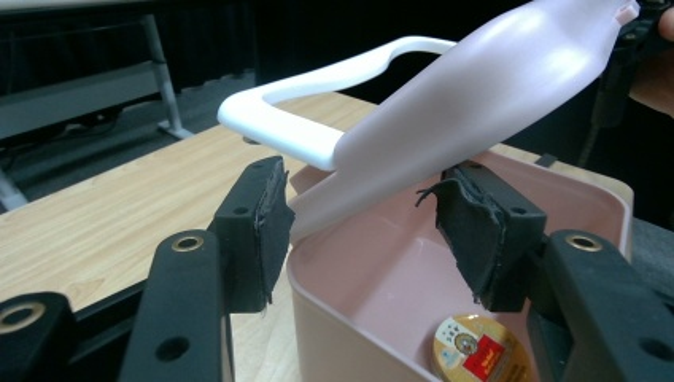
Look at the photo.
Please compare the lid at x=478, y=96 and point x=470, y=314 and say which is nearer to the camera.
The lid at x=478, y=96.
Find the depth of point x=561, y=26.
3.7 in.
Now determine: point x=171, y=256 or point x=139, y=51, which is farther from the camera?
Point x=139, y=51.
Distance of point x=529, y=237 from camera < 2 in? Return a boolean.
False
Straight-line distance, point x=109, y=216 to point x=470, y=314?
15.7 in.
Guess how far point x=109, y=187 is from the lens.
17.5 in.
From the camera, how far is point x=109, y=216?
15.7 in.
